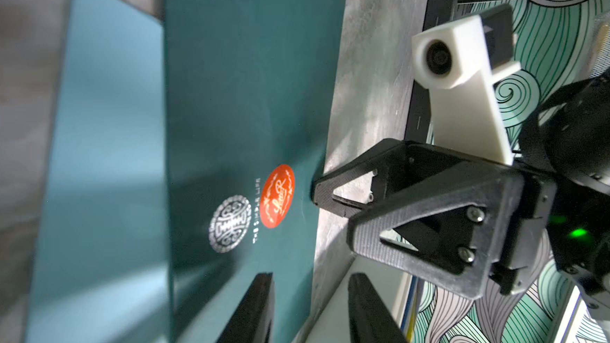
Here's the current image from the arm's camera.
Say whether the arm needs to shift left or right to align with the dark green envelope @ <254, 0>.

Left.

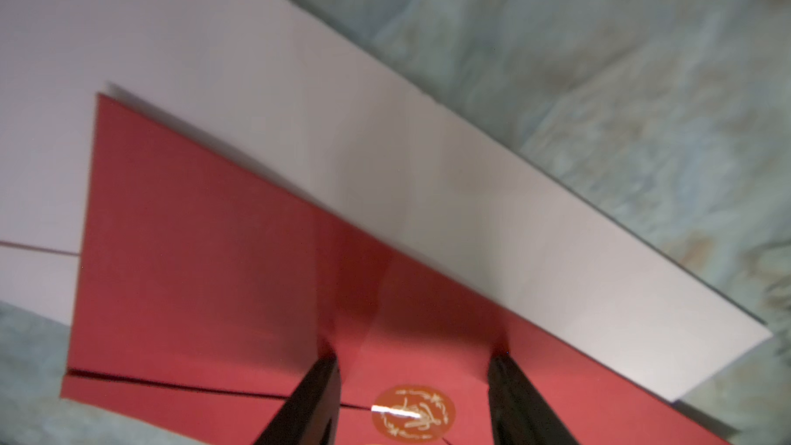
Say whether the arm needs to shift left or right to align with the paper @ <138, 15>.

Left.

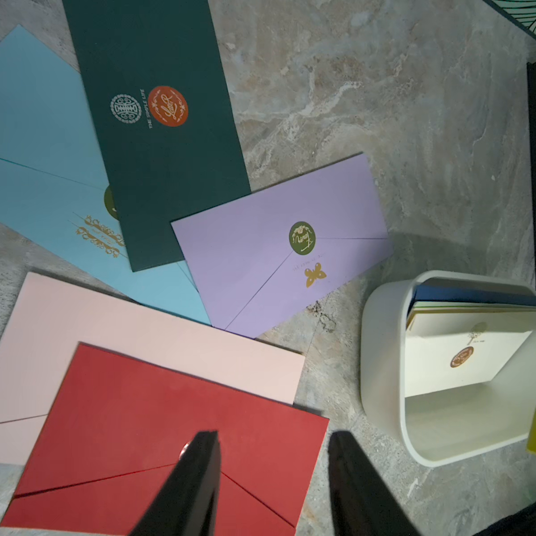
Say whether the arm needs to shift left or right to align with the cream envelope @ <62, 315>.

Left.

